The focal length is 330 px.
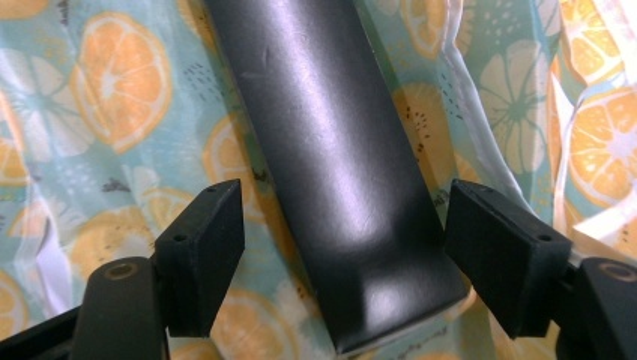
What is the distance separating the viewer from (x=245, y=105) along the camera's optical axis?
4.12 inches

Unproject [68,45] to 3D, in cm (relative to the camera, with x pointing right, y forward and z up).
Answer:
(-9.7, 12.6, 5.2)

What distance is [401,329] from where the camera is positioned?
105 millimetres

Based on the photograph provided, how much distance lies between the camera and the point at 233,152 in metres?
0.12

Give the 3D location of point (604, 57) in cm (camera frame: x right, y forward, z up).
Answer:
(11.7, 13.3, 5.0)

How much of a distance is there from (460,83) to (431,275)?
0.216 ft

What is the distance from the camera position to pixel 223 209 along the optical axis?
82 millimetres

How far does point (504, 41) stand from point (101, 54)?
0.14 m

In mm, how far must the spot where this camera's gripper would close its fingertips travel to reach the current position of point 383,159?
19

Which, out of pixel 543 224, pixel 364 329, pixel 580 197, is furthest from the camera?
pixel 580 197

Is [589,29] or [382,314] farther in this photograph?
[589,29]

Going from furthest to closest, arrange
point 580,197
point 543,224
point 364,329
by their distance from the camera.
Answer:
point 580,197, point 364,329, point 543,224

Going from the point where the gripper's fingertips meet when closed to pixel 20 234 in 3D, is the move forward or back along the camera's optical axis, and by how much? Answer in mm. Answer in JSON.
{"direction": "forward", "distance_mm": 24}

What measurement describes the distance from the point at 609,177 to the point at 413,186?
81 mm

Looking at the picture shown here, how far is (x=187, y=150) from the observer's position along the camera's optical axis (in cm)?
11.9

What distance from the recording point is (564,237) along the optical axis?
64 millimetres

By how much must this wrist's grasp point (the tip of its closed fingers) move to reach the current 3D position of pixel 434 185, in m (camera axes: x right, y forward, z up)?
(0.040, 0.024, 0.004)

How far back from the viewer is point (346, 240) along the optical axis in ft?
0.34

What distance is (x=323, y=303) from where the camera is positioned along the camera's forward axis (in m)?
0.10

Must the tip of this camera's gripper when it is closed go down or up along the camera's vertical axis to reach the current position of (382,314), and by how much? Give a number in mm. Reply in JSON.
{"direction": "down", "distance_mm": 37}

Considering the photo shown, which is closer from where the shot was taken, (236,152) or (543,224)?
(543,224)

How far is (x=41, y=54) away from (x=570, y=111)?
0.673ft

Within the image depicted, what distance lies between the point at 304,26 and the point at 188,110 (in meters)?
0.05

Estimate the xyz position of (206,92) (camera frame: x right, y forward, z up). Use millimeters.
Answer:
(-42, 122, 33)

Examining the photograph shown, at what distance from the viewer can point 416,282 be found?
0.349ft

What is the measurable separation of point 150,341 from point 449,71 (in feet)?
0.38
